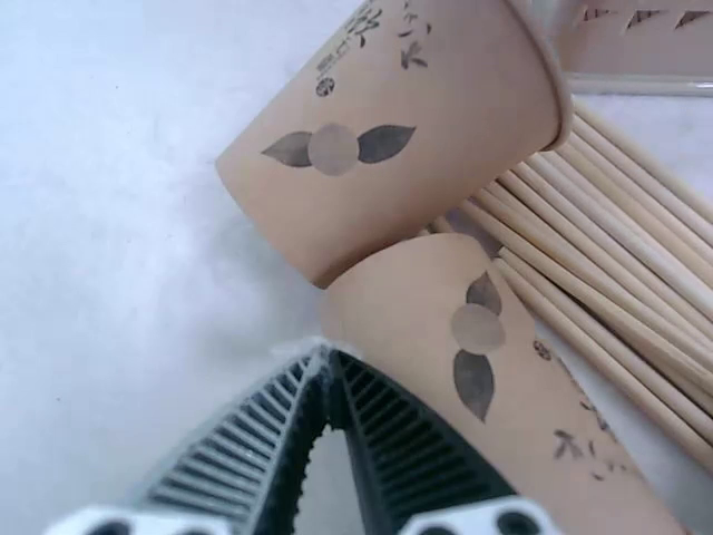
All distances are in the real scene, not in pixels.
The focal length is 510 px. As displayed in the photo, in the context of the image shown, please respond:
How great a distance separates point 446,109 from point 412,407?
0.06 metres

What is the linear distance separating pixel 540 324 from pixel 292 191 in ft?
0.31

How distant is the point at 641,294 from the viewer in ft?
0.52

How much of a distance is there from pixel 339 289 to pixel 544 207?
0.267 ft

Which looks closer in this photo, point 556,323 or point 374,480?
point 374,480

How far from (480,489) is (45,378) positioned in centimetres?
14.5

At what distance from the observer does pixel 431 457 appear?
91mm

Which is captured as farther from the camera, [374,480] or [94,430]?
[94,430]

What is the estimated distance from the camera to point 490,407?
0.11 metres

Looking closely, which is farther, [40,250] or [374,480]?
[40,250]

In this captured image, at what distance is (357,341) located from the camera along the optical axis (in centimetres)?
12.3

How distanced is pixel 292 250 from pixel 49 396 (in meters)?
0.10

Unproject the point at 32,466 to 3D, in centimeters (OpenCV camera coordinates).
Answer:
(-9.8, 6.4, 15.8)

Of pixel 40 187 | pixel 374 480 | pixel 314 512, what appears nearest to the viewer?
pixel 374 480

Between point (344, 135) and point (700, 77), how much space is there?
0.14m

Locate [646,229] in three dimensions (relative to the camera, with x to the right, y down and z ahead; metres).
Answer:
(0.096, -0.010, 0.162)

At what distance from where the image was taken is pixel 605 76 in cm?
17.8

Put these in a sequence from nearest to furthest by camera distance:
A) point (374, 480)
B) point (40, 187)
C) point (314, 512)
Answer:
1. point (374, 480)
2. point (314, 512)
3. point (40, 187)

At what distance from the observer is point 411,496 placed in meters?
0.09

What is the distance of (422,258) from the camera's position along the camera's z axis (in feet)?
0.40

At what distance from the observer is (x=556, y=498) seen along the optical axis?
0.10 meters

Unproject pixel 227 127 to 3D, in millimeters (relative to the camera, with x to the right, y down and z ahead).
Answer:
(-43, -49, 185)

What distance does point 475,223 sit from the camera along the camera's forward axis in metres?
0.17
